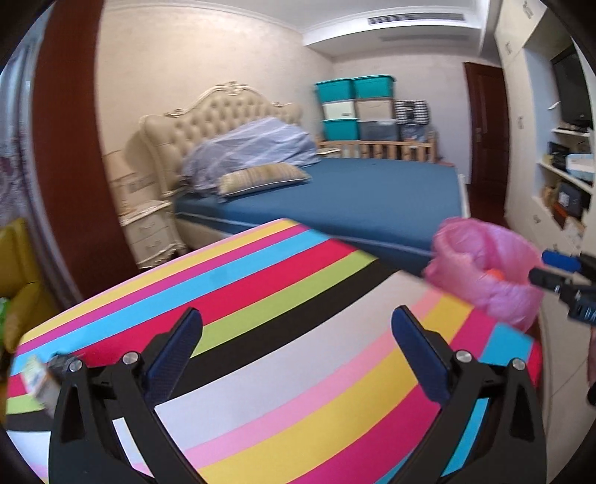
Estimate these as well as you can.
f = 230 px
- distance pixel column 148, row 153 to pixel column 465, row 266 (mm): 2089
- distance from camera to pixel column 148, row 153 (mm): 1507
- distance camera to pixel column 438, row 224 (mm): 708
- which nearer pixel column 223, row 203 or pixel column 465, row 266: pixel column 465, row 266
- more remote of pixel column 169, row 156 and pixel column 175, row 403: pixel column 169, row 156
- measured depth of pixel column 372, row 195 (mm): 1048
- true distance pixel column 372, row 195 to pixel column 175, row 403 (mm): 1080
